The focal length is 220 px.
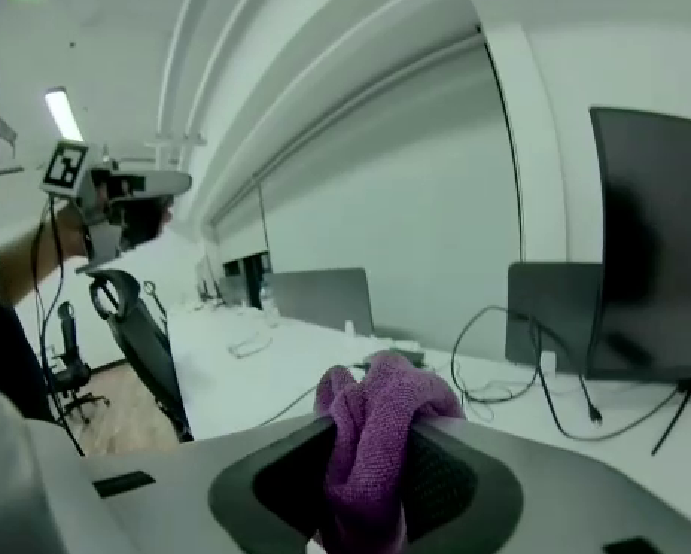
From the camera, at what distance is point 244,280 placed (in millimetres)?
1594

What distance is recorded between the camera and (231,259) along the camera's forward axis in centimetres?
261.4

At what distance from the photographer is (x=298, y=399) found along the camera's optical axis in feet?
1.575

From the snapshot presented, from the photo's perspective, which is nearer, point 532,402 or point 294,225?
point 532,402

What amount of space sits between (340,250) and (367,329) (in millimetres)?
545

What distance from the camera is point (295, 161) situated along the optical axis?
1.333 m

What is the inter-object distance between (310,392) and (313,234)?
0.992m

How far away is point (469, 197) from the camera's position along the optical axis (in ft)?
2.218

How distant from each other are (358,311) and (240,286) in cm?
118.7

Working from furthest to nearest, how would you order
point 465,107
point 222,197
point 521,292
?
1. point 222,197
2. point 465,107
3. point 521,292

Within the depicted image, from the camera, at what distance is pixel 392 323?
40.54 inches

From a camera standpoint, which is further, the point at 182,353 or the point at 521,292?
the point at 182,353

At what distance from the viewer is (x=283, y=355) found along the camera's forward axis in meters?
0.741

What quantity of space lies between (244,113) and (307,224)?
2.587 feet

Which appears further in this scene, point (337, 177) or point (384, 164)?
point (337, 177)

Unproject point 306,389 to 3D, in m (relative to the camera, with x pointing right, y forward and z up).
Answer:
(-0.103, 0.524, -0.280)

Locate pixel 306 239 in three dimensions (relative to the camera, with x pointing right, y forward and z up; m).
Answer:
(-0.246, 1.401, 0.237)

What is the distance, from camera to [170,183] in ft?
0.797

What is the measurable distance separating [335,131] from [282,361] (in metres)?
1.077

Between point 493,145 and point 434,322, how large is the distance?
68.7 cm

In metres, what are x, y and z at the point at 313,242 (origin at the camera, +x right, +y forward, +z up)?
(-0.192, 1.346, 0.209)

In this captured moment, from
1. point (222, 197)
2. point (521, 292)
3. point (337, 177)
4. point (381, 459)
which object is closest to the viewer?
point (381, 459)

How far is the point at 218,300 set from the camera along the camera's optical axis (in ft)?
6.625
